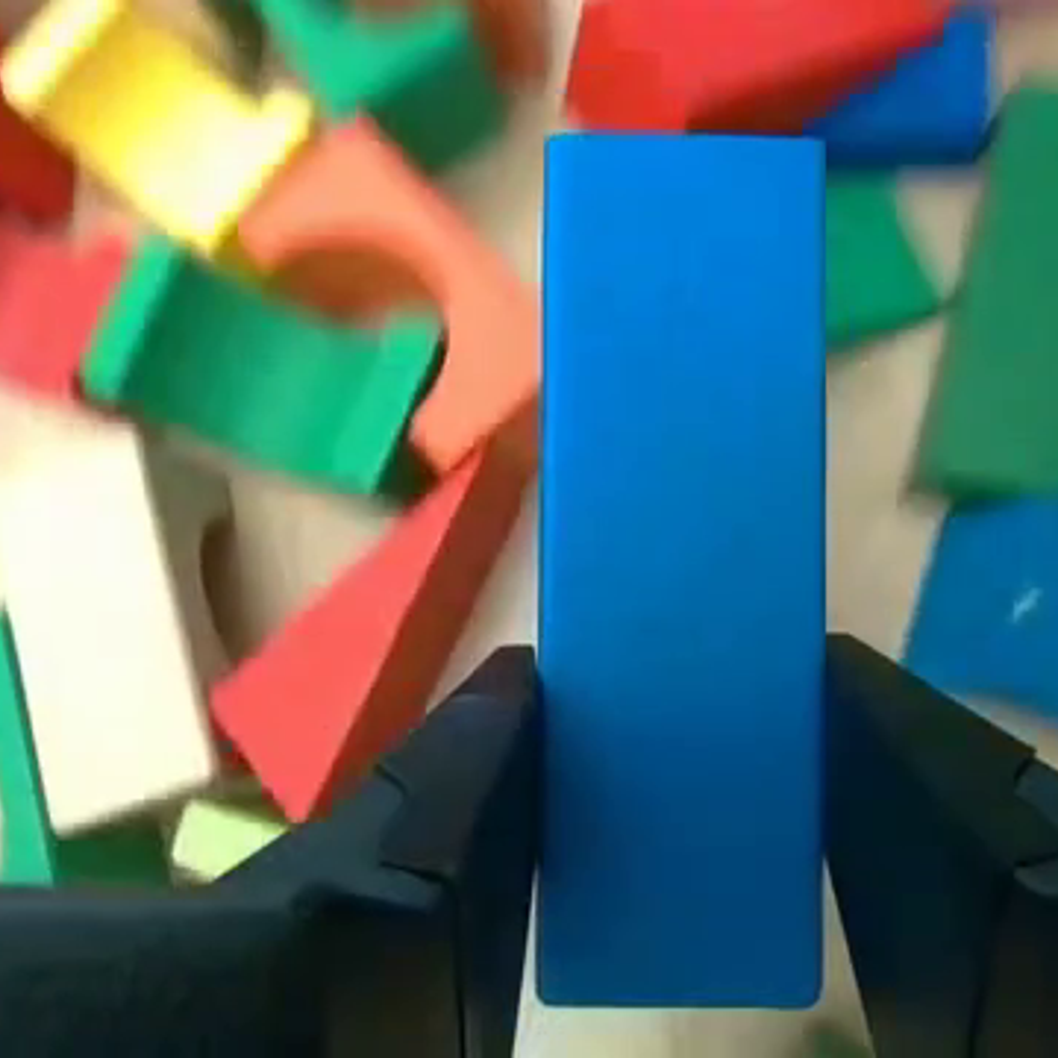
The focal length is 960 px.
If the robot visits the plain wooden block seen at <113, 512> first and then the blue bar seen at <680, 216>, which way does it travel between them, left or right?
right
If the screen darkens row by row starting at the bottom, which of the plain wooden block seen at <113, 512> or the blue bar goes dark first?
the plain wooden block
Would a depth camera at this viewpoint give the green block seen at <1053, 224> a greater depth reading than the blue bar?
yes
Looking from the camera, where would a wedge on the green block seen at <1053, 224> stop it from drifting sideways into the plain wooden block seen at <113, 512>, left or right?
left
Measured horizontally, which is nearer the left border of the photo: the blue bar or the green block seen at <1053, 224>?
the blue bar
